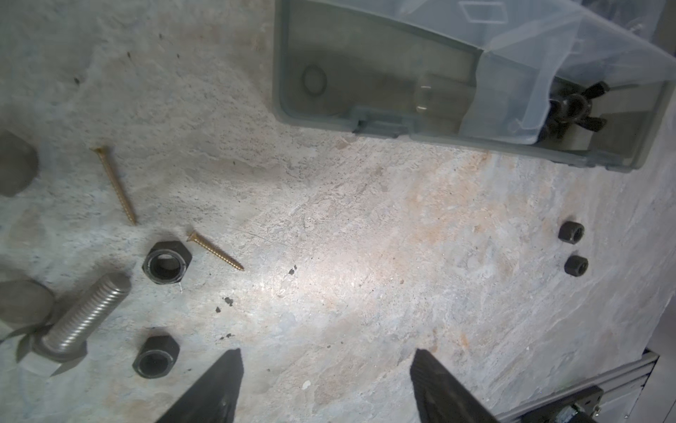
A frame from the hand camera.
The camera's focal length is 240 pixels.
Query: If a printer prints this photo starting from its top edge, which of the silver bolt at pixel (74, 328) or the brass screw at pixel (99, 150) gets printed first?
Result: the brass screw
Query: A scanner reads this picture one horizontal line at a time, beginning with the bottom line. Which of the black hex nut at pixel (158, 354) or the brass screw at pixel (99, 150) does it reach first?
Result: the black hex nut
